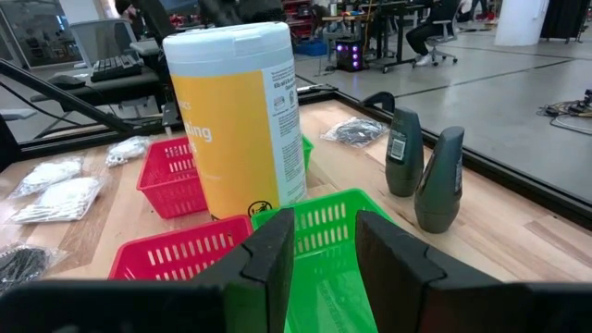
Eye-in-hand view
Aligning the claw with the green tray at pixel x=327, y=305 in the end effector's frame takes 15 mm right and 140 mm down.
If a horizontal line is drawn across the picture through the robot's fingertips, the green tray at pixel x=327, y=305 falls below it.
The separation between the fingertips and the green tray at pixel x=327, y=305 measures 171 mm.
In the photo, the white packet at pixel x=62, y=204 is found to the left of the gripper.
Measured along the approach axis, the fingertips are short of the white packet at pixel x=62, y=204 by 267 mm.
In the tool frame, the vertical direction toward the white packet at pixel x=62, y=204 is down.
